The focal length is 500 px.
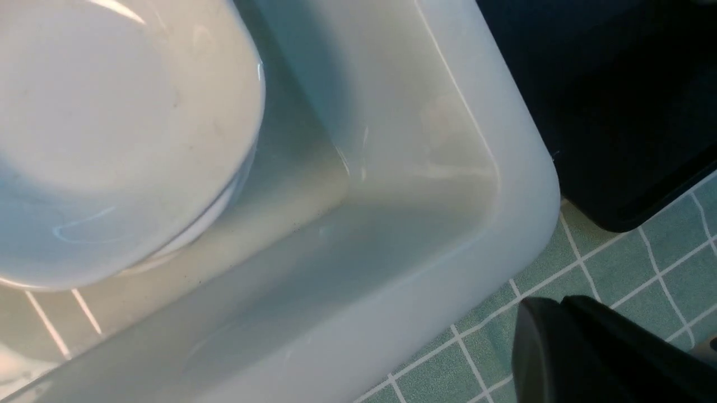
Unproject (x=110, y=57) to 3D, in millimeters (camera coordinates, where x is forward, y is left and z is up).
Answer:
(196, 97, 58)

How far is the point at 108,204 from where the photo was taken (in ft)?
0.63

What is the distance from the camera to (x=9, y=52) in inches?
7.43

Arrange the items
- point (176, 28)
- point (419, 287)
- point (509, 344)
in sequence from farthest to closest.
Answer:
point (509, 344) > point (176, 28) > point (419, 287)

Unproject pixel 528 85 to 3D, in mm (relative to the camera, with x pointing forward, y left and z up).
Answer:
(323, -107, 78)

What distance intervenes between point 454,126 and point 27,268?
0.15 m

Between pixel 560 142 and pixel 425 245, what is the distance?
0.20 meters

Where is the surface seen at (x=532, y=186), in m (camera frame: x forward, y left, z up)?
(0.162, -0.055, 0.007)

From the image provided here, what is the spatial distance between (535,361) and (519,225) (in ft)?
0.23

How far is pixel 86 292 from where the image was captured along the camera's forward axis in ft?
0.88

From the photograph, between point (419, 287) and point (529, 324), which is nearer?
point (529, 324)

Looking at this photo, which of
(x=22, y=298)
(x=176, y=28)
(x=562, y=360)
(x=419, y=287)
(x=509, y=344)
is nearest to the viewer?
(x=562, y=360)

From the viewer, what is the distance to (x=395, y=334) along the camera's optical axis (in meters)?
0.15

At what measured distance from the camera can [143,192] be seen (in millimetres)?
194

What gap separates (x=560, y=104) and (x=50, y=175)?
28.7 cm

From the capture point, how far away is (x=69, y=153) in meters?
0.19

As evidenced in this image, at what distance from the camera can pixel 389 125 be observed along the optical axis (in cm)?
21.7

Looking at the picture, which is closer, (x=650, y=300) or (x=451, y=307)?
(x=451, y=307)

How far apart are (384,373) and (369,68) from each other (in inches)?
4.62

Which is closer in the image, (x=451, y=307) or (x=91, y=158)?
(x=451, y=307)

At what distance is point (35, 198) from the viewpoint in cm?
18.7

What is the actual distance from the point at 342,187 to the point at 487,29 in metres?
0.15

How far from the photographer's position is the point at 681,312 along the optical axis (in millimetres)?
345
